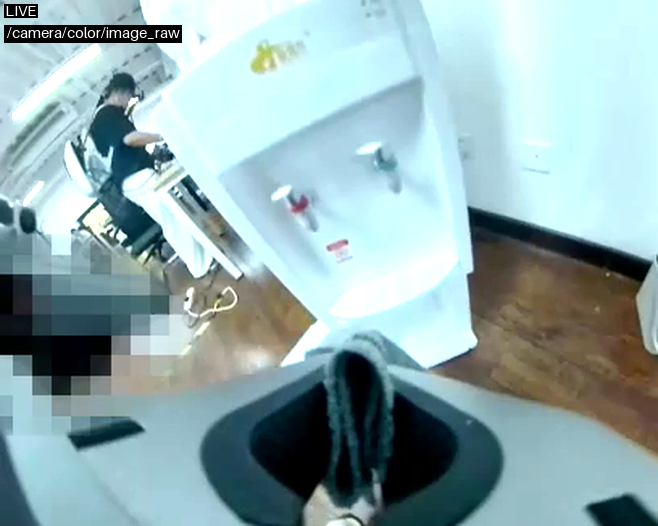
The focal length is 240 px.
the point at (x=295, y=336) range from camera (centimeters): 104
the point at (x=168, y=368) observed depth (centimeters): 133
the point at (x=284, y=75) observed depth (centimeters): 18
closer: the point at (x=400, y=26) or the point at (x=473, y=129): point at (x=400, y=26)
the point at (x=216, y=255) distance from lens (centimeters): 141
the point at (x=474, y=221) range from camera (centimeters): 89
